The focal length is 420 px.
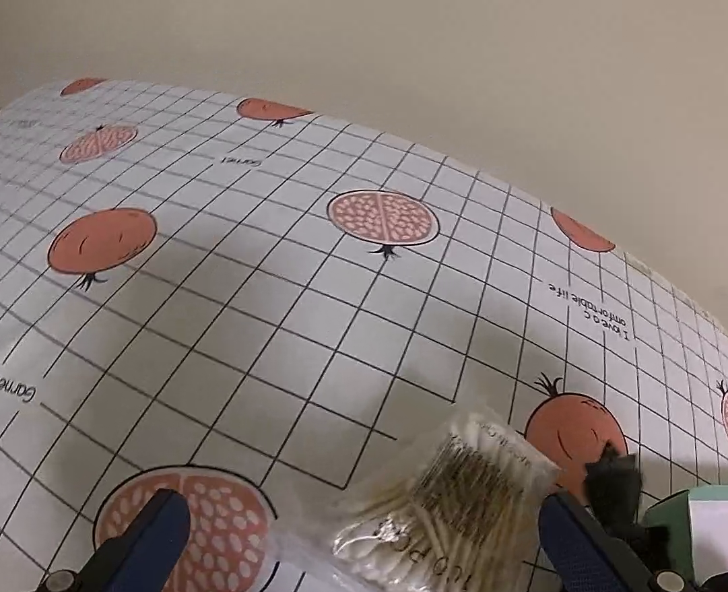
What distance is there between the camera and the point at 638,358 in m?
0.230

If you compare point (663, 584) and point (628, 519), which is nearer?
point (663, 584)

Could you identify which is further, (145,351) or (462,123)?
(462,123)

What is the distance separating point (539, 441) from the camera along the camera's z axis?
0.175 m

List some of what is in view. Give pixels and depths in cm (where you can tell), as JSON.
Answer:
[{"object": "beige wall", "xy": [429, 15]}, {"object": "pomegranate-print tablecloth", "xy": [230, 331], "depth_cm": 18.4}]

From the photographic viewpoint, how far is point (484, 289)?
0.777 ft

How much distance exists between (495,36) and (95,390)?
382 mm

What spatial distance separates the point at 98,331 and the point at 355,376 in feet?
0.417

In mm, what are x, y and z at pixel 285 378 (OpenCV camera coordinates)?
(-34, 35, 173)

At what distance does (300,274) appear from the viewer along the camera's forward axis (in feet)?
0.710

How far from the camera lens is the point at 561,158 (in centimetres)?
33.2

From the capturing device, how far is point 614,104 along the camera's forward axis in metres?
0.289

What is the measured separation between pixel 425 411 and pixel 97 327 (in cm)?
16.1

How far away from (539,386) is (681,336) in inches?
7.02

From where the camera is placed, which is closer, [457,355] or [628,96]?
[457,355]

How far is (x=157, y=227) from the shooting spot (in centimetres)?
22.4

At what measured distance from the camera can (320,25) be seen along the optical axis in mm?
341

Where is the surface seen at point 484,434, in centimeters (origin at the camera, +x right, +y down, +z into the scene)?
(4.1, 4.5, 12.9)
